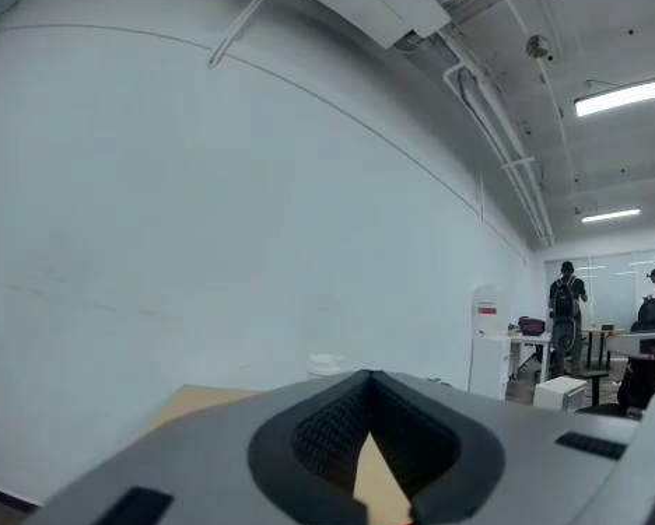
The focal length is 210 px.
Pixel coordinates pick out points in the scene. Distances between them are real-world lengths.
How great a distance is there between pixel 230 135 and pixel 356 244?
734 millimetres

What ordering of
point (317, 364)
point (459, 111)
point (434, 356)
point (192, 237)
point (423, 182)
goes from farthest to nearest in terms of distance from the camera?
point (459, 111)
point (423, 182)
point (434, 356)
point (192, 237)
point (317, 364)

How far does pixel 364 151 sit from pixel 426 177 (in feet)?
2.032

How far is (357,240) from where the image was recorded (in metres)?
1.031

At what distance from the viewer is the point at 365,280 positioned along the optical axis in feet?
3.377

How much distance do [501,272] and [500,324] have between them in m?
1.129

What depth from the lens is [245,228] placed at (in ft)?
2.558

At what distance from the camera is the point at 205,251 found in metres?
0.702

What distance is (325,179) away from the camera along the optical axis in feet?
3.206

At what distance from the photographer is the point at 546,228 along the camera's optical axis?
8.902 ft

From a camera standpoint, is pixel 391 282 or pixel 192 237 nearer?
pixel 192 237

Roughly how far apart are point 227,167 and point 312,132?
0.461 m

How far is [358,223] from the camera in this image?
3.444 ft

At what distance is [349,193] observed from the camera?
1038 millimetres

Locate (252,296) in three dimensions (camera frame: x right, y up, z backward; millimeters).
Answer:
(-275, -121, -764)

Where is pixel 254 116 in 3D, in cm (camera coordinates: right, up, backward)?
(-34.0, 63.2, -82.6)

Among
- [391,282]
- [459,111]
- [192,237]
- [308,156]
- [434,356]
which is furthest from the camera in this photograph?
[459,111]

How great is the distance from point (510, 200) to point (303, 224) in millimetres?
3640

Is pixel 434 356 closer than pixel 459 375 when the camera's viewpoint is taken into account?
Yes

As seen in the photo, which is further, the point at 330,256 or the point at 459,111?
the point at 459,111

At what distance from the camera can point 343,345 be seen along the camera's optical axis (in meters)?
0.921

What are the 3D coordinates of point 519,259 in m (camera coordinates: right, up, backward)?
(3.328, 0.079, -2.767)

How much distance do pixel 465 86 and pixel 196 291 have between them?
2.215 m
